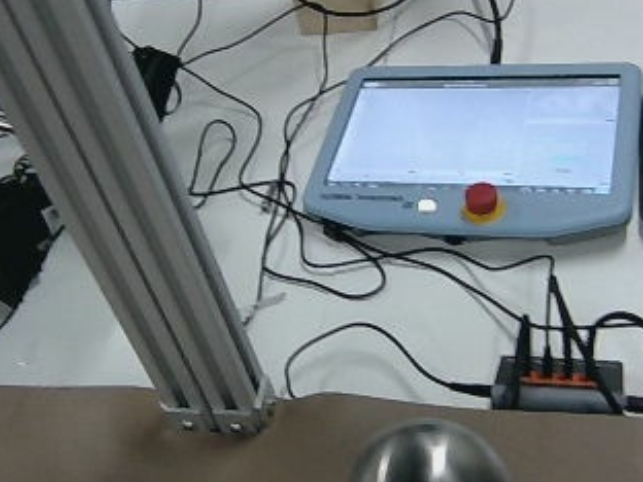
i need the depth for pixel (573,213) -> 80.7 centimeters
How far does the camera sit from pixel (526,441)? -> 58.0 centimeters
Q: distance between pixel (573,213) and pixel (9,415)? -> 47.6 centimeters
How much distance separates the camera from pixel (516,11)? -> 108.2 centimeters
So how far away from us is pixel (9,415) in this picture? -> 68.2 centimeters
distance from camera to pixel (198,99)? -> 109.3 centimeters
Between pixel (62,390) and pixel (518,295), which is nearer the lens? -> Pixel (62,390)
